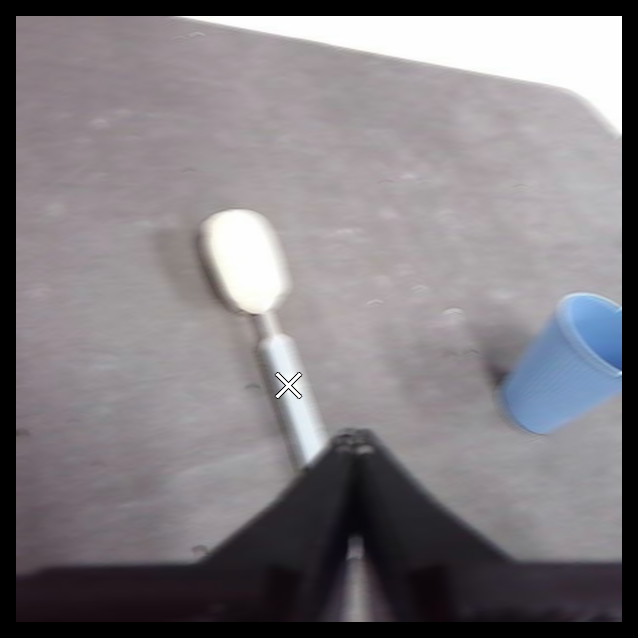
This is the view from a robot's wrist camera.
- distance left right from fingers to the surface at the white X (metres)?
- 0.046 metres to the left
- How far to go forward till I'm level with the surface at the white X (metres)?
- 0.262 metres
